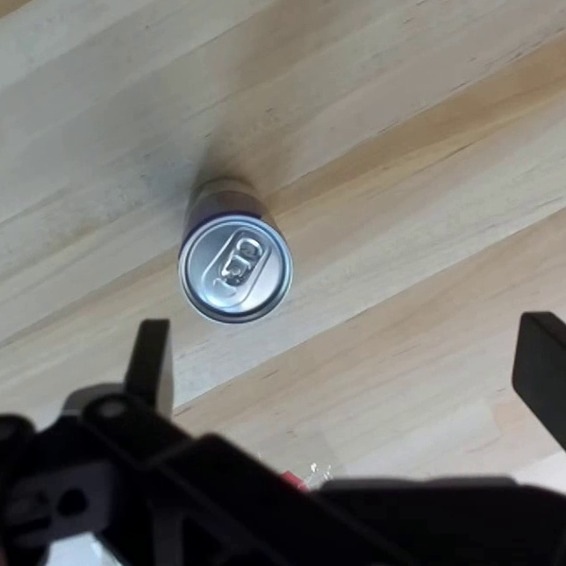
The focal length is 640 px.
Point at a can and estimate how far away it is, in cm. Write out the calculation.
Pixel: (234, 257)
Opposite edges: (181, 282), (274, 224)
Apparent size = sqrt((274 - 181)^2 + (282 - 224)^2) = 110 px
Physical size ≈ 4.8 cm
Distance from the camera = focal length * physical size / apparent size = 640 * 4.8 / 110 = 27.9 cm
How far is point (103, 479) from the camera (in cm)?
11.6
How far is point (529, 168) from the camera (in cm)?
40.6
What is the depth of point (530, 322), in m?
0.15
